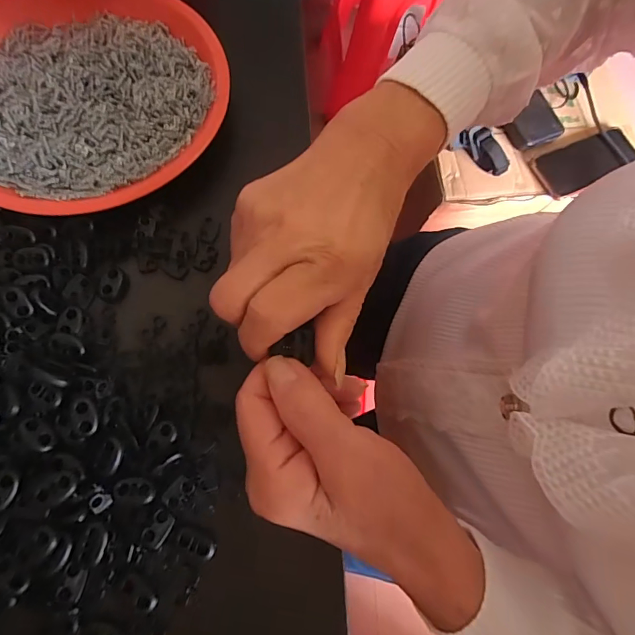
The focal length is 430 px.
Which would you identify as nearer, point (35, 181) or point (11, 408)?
point (11, 408)

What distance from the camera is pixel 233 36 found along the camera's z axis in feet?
1.350

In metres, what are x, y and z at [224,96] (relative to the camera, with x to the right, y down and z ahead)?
(-0.064, -0.151, 0.279)

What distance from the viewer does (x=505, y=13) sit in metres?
0.226

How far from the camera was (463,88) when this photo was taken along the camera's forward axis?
0.241 metres

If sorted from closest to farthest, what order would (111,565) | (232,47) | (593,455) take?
(593,455) < (111,565) < (232,47)

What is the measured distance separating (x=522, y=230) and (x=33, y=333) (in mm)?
385

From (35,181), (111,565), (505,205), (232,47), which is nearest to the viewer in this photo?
(111,565)

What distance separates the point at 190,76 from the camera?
0.282 meters

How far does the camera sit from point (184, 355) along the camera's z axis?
259 millimetres

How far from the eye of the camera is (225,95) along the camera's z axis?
279 millimetres

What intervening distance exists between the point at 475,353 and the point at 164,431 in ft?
0.731

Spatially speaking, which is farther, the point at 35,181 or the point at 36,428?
the point at 35,181

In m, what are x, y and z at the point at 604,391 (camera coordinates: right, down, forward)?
(0.116, 0.029, 0.185)

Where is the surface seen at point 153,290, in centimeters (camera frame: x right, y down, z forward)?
(-10.4, -1.8, 26.7)

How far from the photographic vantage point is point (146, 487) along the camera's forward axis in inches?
9.13

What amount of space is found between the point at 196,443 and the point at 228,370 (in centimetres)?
4.5

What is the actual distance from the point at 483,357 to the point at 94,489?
26.1cm

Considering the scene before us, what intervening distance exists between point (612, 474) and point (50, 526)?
253mm

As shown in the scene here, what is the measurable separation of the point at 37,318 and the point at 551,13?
34.4cm

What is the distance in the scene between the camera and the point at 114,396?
24.3 centimetres

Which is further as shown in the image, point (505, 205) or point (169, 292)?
point (505, 205)

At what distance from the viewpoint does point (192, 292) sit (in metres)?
0.271
